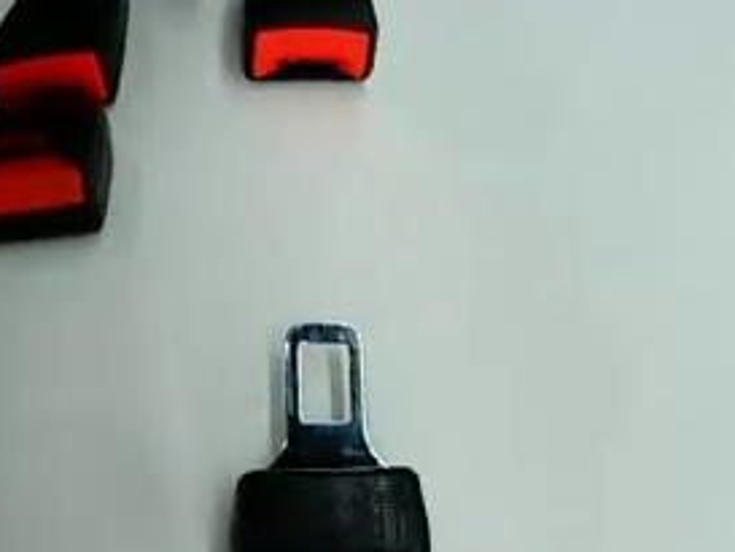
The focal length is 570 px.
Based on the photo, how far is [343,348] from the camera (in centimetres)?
17.6

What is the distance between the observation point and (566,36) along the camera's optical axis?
287 millimetres

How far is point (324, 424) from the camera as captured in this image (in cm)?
16.2

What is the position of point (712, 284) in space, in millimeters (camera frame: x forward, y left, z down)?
(231, -160, -1)

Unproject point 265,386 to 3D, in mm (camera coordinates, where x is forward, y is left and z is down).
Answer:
(169, 31, 33)

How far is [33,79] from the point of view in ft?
0.563

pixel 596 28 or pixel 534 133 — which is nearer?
pixel 534 133

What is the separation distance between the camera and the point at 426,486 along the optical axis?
0.542 ft

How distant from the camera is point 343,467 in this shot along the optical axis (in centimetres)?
15.0

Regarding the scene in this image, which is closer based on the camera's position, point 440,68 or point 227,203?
point 227,203

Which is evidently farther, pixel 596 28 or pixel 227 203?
pixel 596 28

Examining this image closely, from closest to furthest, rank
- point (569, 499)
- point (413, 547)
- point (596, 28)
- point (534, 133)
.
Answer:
point (413, 547), point (569, 499), point (534, 133), point (596, 28)

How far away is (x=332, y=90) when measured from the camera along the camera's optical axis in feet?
0.748

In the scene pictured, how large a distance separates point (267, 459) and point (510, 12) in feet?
0.849

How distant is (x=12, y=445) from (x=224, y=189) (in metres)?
0.112

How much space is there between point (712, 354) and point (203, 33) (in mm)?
259

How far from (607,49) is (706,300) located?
6.08 inches

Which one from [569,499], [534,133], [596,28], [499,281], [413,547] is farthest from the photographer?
[596,28]

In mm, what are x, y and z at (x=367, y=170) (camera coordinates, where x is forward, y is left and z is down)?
(212, 0, -39)

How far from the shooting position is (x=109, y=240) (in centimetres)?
17.9

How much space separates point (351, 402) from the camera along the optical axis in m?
0.167

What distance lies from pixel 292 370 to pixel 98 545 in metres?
0.079

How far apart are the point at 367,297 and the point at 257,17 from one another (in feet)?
0.367
